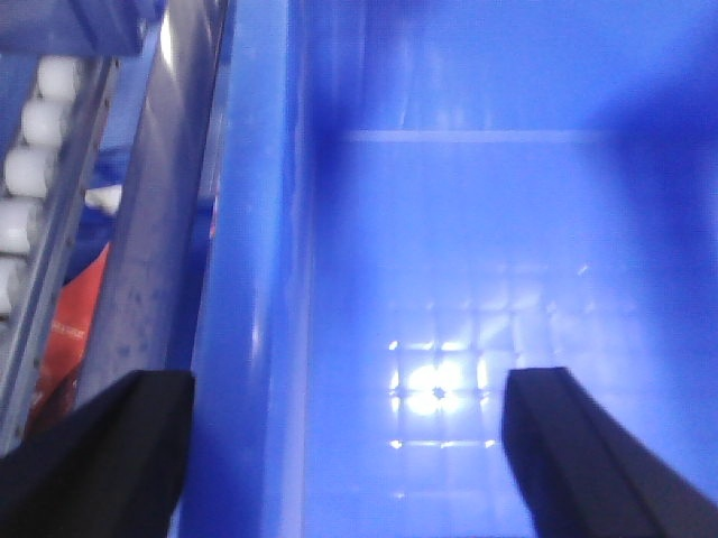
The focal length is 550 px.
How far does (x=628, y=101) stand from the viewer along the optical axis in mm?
316

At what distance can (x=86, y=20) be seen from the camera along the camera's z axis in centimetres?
34.1

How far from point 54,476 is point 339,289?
0.24 m

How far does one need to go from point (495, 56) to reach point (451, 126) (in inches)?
2.09

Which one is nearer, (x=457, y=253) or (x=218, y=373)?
(x=218, y=373)

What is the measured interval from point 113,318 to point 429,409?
0.16 metres

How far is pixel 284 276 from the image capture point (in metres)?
0.17

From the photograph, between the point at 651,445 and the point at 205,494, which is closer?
the point at 205,494

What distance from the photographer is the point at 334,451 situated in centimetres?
26.9

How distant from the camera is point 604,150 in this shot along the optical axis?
1.112 ft

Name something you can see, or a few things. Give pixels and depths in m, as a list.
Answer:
- blue bin (472, 223): 0.309 m
- steel rail (156, 223): 0.304 m

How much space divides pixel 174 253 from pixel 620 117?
0.27 meters

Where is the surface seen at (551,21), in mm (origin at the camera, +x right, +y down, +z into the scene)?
(100, -110, 273)

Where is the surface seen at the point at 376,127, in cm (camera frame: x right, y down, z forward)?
(1.7, -7.2, 33.8)

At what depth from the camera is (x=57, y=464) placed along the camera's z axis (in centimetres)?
7.5

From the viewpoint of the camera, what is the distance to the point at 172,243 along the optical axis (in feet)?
1.00

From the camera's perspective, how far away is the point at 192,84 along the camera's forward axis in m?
0.35

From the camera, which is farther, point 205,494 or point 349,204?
point 349,204
